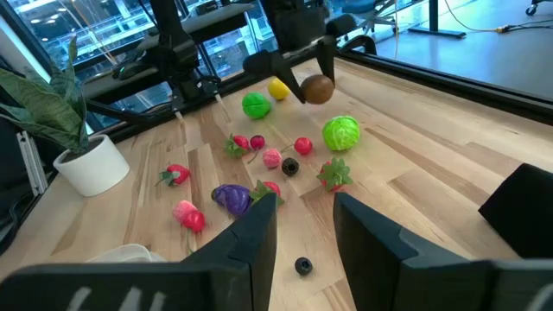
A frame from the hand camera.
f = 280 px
Filling the blank in 'the ruffled green cabbage-like ball @ (340, 134) is to the ___ of the glossy purple eggplant @ (232, 198)', which word makes it false, right or left?
A. left
B. right
A
If the arm was aimed at the glossy purple eggplant @ (232, 198) but stopped at the ruffled green cabbage-like ball @ (340, 134), on which side of its target did it miss, right or left?
A. left
B. right
B
Looking from the bottom of the picture upward, is the glossy purple eggplant @ (232, 198) seen later than the ruffled green cabbage-like ball @ (340, 134)?
A. no
B. yes
A
